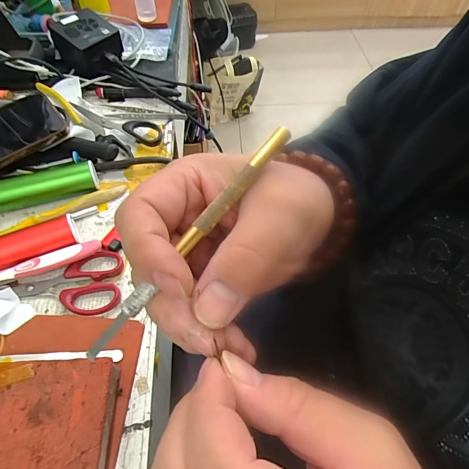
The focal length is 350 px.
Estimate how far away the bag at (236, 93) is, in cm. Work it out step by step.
Edge pixels: (229, 56), (229, 120)
Physical span parallel to the image plane ≈ 30.1 cm
Apparent span = 120 - 56 = 64 px
Depth = focal length * physical span / apparent span = 350 * 30.1 / 64 = 164.6 cm
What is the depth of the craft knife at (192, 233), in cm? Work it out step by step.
Edge pixels: (288, 130), (86, 358)
Physical span parallel to the image plane ≈ 13.6 cm
Apparent span = sqrt((288 - 86)^2 + (358 - 130)^2) = 305 px
Depth = focal length * physical span / apparent span = 350 * 13.6 / 305 = 15.6 cm
